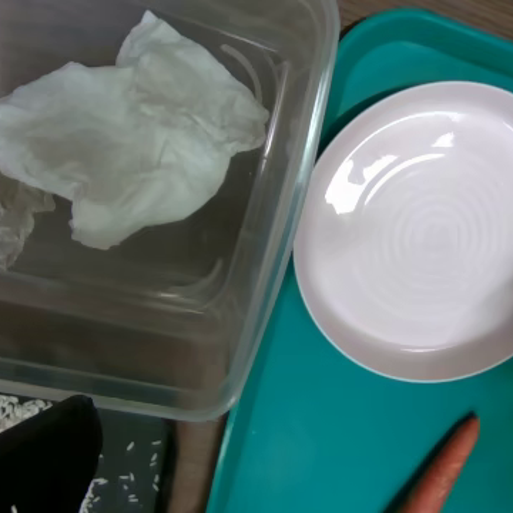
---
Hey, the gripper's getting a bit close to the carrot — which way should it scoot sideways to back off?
left
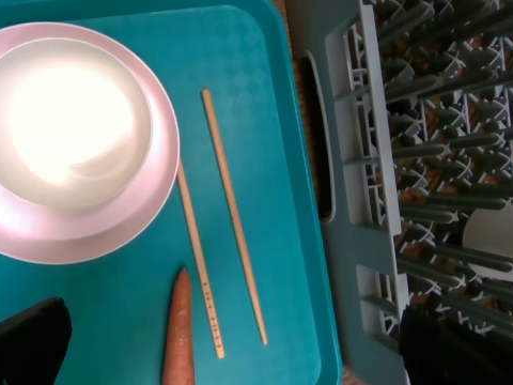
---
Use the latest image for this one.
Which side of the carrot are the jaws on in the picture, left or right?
right
